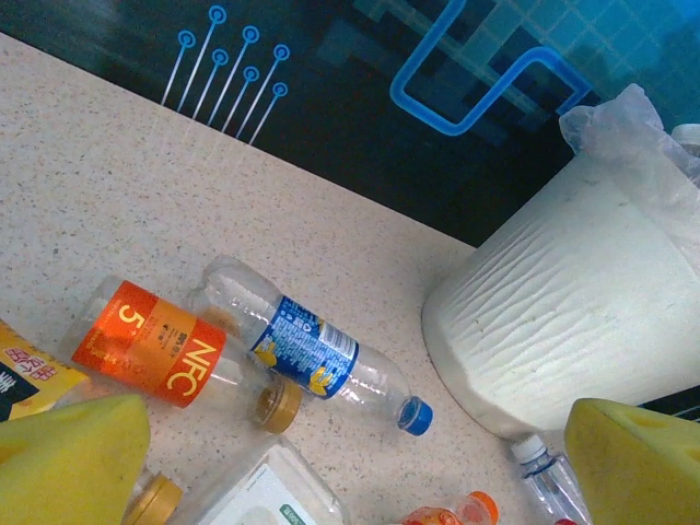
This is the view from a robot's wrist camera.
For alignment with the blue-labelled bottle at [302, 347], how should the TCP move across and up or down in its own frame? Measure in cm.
Move the gripper 4.2 cm left and 13.6 cm down.
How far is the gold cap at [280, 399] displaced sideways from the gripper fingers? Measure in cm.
Approximately 5.4 cm left.
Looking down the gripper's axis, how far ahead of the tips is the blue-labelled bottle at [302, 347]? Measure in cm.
19.6 cm or so.
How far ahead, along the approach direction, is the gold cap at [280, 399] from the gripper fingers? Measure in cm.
Close to 15.9 cm.
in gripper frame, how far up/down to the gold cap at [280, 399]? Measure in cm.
The gripper's vertical error to the gold cap at [280, 399], expressed in its own frame, is 15.5 cm down.
